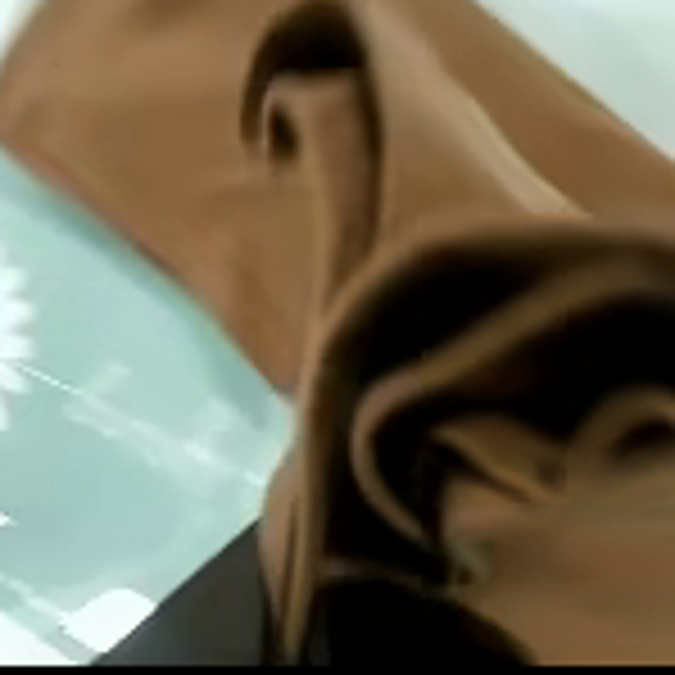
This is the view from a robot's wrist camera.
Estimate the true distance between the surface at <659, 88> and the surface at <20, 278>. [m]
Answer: 0.329m
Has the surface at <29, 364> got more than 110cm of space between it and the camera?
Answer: No
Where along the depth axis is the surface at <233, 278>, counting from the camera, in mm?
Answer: 438mm
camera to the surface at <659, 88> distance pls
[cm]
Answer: 36.7cm
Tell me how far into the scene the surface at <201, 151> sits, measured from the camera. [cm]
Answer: 44.2cm
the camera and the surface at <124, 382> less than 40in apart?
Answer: Yes
